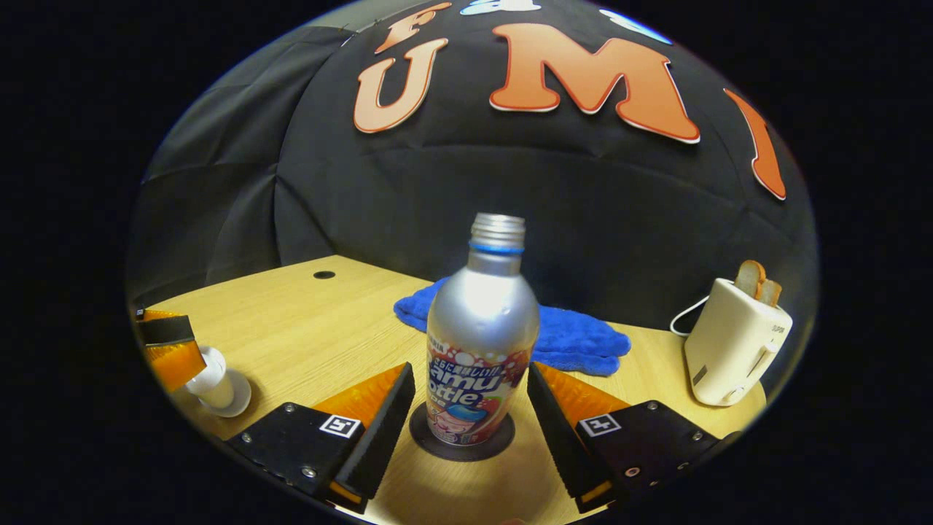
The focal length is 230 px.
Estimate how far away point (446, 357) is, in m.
0.10
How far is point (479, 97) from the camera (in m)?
0.30
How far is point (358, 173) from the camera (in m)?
0.47
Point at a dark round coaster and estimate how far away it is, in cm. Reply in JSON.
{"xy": [493, 443], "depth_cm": 11.9}
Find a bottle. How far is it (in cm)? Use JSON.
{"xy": [484, 321], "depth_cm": 8.9}
